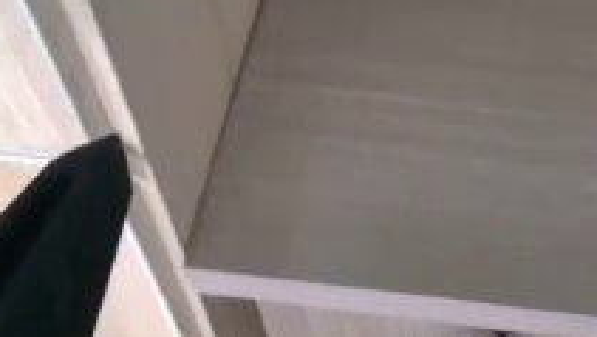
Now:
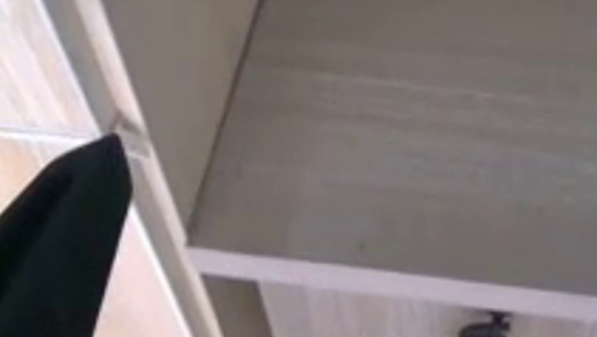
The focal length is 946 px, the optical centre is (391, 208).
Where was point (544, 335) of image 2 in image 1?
out of view
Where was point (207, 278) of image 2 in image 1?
[206, 298]
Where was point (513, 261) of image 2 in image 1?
[518, 282]
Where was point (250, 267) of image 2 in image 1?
[249, 287]
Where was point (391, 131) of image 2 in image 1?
[393, 147]
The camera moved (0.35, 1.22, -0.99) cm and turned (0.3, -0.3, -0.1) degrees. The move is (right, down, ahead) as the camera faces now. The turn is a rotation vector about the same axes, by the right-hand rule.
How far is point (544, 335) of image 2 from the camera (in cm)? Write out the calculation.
Match in image 1: out of view, so can't triangulate
Depth ≈ 55.4 cm
